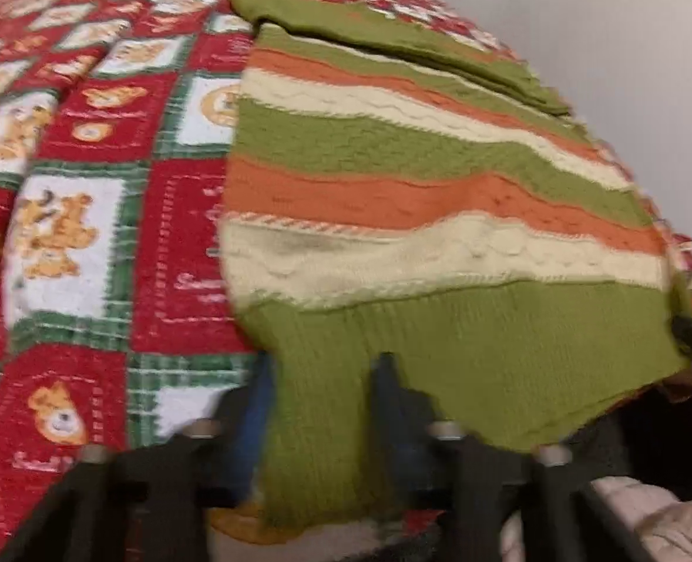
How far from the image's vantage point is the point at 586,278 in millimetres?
199

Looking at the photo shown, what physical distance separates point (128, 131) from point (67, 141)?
0.036 meters

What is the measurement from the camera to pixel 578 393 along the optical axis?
0.149 m

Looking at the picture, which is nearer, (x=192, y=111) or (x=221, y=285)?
(x=221, y=285)

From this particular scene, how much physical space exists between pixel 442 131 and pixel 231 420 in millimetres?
222

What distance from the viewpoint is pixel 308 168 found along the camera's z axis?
0.165m

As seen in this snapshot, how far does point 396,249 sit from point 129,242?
0.113 meters

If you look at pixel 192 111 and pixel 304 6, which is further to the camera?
pixel 304 6

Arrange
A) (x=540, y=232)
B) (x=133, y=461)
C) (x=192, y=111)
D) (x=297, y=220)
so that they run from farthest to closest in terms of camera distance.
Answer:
1. (x=540, y=232)
2. (x=192, y=111)
3. (x=297, y=220)
4. (x=133, y=461)

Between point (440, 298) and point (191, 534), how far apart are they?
0.413ft

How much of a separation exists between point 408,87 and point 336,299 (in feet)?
0.674

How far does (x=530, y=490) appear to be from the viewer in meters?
0.064

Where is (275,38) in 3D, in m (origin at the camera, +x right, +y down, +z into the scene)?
(-0.052, -0.189, 0.231)

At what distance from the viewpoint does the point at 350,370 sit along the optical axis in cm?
12.2

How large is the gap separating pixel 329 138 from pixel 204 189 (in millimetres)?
74

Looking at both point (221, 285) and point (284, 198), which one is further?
point (284, 198)

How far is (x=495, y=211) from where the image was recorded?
187 mm

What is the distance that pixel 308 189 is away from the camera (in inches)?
6.23

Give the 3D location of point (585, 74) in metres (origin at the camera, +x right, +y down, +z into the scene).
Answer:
(1.149, -0.951, 1.206)

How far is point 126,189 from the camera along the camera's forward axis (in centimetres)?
13.7

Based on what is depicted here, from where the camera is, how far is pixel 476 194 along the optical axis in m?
0.189

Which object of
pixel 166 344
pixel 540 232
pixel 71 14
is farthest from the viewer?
pixel 71 14

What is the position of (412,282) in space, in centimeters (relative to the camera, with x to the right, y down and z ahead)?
(2.8, 0.1, 14.7)
